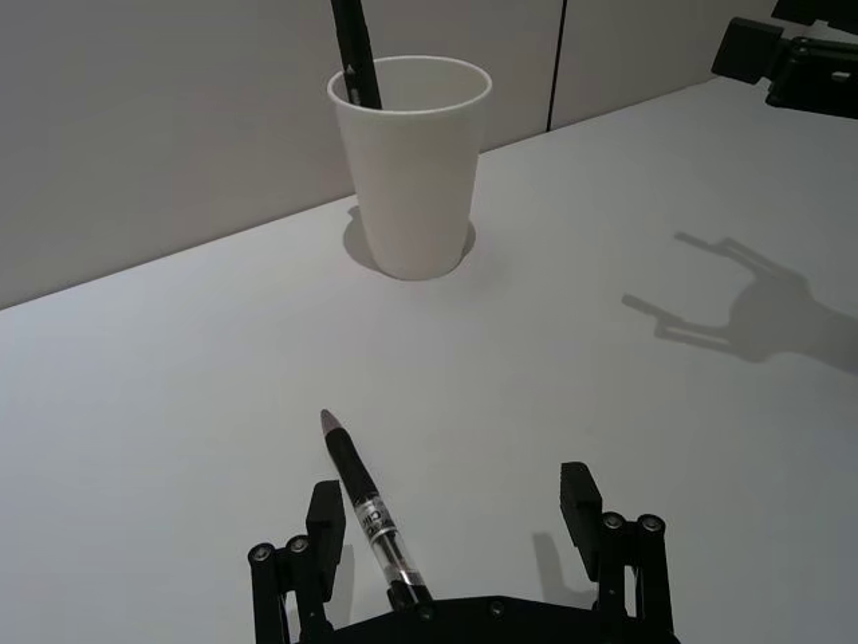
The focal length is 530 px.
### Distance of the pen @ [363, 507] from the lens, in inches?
8.8 in

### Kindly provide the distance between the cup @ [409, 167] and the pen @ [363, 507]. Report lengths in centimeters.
16.8 cm

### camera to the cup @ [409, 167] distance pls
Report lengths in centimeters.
27.6 cm

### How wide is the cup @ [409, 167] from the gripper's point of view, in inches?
2.9 in

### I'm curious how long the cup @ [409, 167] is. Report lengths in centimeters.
12.8 cm

